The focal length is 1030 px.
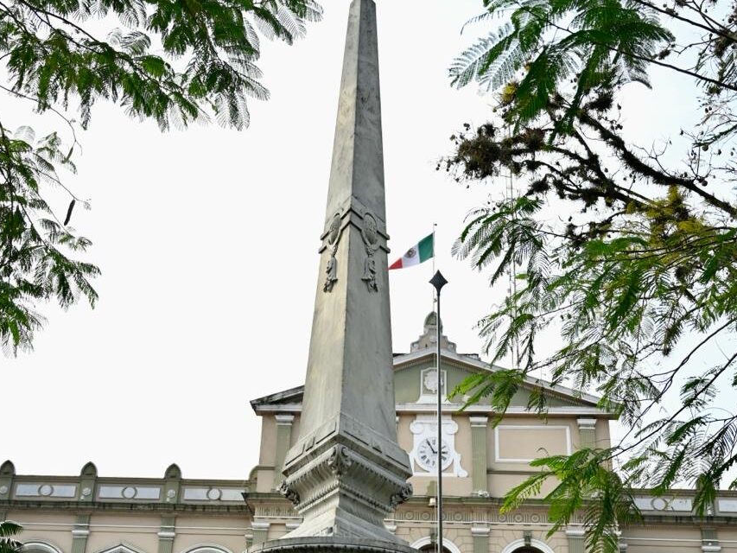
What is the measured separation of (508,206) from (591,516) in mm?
1997

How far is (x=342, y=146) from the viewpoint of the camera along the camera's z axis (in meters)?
5.49

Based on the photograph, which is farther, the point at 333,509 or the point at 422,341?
the point at 422,341

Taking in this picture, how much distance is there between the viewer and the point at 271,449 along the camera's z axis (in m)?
21.7

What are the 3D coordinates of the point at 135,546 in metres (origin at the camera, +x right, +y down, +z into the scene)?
(-4.87, 5.64, 21.36)

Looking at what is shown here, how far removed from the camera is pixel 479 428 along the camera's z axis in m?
21.8

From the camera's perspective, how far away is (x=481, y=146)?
927cm

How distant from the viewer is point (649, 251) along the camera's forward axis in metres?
5.54

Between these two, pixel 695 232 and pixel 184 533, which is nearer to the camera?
pixel 695 232

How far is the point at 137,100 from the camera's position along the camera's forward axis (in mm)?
6051

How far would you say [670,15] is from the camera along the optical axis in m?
4.97

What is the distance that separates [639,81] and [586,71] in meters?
1.42

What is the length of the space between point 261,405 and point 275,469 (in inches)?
57.1

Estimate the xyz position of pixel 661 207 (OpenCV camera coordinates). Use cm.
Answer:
(228, -53, 806)

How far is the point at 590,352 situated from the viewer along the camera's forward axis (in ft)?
20.0

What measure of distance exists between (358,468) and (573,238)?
431 cm

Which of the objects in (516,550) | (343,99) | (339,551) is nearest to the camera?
(339,551)

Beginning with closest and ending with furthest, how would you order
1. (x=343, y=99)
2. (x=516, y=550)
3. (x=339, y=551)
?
(x=339, y=551) < (x=343, y=99) < (x=516, y=550)

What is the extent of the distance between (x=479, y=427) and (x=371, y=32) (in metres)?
16.7

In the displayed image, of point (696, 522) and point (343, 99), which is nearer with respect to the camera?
point (343, 99)

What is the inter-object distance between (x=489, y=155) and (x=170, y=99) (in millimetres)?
3825

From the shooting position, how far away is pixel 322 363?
466cm

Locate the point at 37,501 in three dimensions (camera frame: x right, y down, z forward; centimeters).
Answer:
(-706, 481, 2177)
